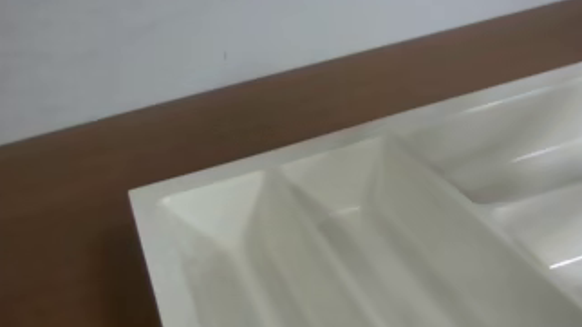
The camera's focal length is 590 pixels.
Camera distance of point 205,253? Somewhere near 38 centimeters.
how far away is point 570,8 from point 205,253 Somewhere around 53 centimeters.
Next: point 366,210 or point 393,291, which is closer to the camera? point 393,291
Check whether the distance from the camera to point 506,242 is below 14 centimeters. Answer yes or no. No
